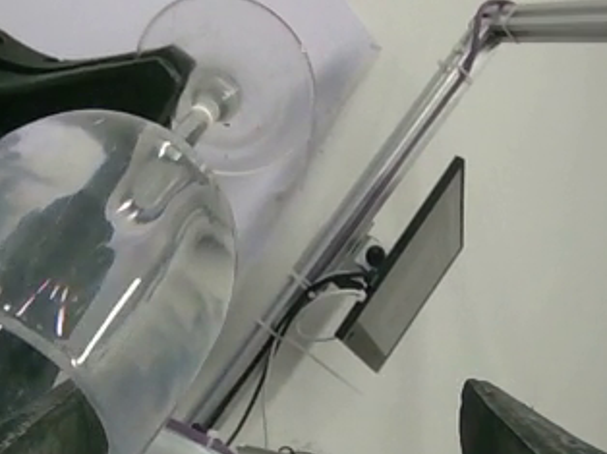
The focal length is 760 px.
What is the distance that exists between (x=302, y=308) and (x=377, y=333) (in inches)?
4.14

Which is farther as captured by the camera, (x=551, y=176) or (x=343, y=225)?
(x=551, y=176)

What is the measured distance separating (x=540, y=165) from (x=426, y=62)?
317 millimetres

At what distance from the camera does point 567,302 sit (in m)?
1.383

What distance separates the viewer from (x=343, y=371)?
1.105 meters

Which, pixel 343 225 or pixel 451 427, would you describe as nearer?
pixel 343 225

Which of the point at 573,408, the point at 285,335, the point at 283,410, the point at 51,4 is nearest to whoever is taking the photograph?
the point at 51,4

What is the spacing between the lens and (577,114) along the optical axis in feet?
4.196

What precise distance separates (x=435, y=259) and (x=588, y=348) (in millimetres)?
720

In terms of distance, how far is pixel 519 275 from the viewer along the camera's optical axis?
1289mm

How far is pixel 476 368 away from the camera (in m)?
1.282

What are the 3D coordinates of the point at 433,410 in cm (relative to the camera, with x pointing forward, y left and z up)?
(124.5, -21.8, -30.7)

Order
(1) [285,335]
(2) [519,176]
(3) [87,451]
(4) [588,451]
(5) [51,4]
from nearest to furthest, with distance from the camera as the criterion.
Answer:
(4) [588,451], (3) [87,451], (5) [51,4], (1) [285,335], (2) [519,176]

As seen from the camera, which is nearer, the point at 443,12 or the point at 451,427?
the point at 443,12

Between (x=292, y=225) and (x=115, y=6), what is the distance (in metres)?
0.354

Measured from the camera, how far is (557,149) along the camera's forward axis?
1.273 metres

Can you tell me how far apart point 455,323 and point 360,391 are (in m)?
0.205

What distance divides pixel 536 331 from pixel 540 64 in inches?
18.29

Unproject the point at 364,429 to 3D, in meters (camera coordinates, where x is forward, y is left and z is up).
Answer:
(1.159, -0.095, -0.317)

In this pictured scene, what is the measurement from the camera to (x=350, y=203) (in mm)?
859

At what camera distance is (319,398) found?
42.86 inches

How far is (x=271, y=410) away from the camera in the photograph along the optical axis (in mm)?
1038

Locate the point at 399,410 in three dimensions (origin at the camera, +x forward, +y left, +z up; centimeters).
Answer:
(119.5, -15.4, -29.5)
